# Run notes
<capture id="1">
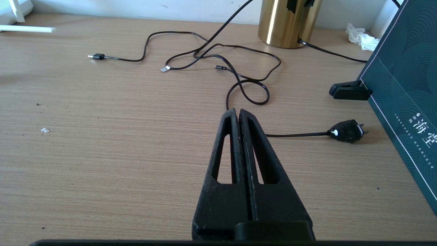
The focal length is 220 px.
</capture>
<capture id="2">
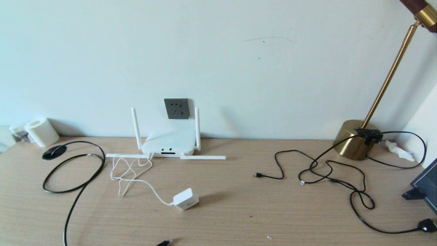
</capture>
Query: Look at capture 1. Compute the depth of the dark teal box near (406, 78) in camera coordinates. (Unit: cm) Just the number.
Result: 30.3
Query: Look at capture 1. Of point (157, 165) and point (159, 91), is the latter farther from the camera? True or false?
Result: True.
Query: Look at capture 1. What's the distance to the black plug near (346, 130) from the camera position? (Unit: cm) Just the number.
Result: 31.1
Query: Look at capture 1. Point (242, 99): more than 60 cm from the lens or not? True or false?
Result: False.
